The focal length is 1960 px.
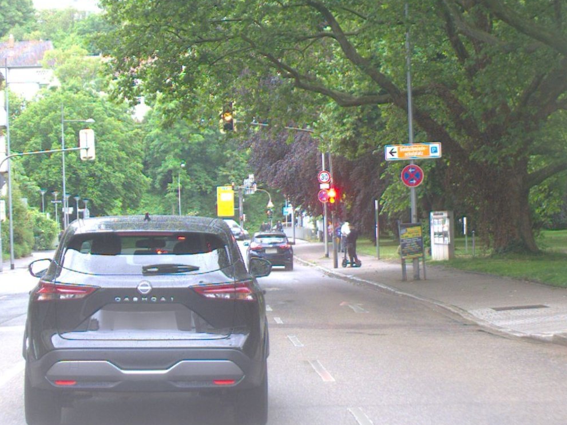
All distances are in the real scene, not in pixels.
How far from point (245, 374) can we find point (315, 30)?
47694mm

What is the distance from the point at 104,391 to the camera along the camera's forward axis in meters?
13.6

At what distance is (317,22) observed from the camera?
64.6 m

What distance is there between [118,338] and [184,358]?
1.59 feet

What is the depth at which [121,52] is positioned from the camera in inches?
2451

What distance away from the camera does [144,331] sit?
13597 millimetres

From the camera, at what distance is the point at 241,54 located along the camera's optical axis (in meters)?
64.6

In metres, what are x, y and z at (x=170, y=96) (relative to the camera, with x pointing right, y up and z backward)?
(-3.72, 3.79, -64.31)

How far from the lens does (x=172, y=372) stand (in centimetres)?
1357

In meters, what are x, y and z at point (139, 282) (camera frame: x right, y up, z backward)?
(-1.01, -0.48, -13.65)

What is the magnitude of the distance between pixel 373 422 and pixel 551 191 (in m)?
59.2

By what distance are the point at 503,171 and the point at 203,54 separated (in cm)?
1052

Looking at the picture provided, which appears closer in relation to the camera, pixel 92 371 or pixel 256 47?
pixel 92 371

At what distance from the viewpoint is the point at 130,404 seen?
44.9 ft

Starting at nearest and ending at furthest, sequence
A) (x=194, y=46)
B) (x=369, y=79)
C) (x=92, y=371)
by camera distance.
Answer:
(x=92, y=371) → (x=194, y=46) → (x=369, y=79)

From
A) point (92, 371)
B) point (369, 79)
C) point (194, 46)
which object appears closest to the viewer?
point (92, 371)

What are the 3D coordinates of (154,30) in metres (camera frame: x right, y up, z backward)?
(-4.14, 5.81, -63.04)

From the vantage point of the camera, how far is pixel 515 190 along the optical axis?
206ft

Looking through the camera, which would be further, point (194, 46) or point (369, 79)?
point (369, 79)

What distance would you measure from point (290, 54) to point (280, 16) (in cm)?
750

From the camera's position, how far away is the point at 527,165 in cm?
6280

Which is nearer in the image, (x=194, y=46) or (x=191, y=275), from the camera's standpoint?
(x=191, y=275)

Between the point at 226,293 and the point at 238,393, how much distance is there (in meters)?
0.70
